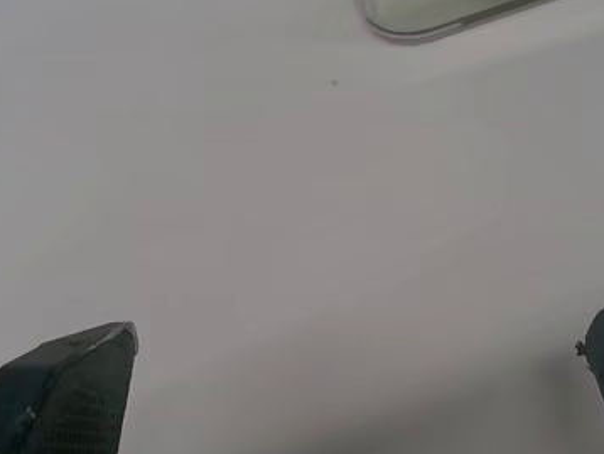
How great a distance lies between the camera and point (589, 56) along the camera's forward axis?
6.25 inches

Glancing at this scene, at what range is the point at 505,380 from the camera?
0.113 m

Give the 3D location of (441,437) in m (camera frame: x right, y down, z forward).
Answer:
(0.024, 0.036, 0.109)

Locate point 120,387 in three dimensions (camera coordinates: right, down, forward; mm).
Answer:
(-26, 23, 93)

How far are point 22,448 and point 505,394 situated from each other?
0.260ft

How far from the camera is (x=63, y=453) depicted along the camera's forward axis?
0.070 metres

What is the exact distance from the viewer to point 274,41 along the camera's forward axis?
0.613 ft

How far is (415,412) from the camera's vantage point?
4.48 inches

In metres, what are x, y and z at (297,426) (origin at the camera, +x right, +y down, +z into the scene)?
(-0.001, 0.035, 0.115)

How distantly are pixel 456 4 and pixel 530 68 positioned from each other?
1.10 inches

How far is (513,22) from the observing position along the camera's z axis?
17.1 cm

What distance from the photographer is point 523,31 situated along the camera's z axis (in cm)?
16.8

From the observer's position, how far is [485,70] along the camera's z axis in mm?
165

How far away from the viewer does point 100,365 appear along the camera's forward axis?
85 mm

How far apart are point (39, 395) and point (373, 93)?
122mm
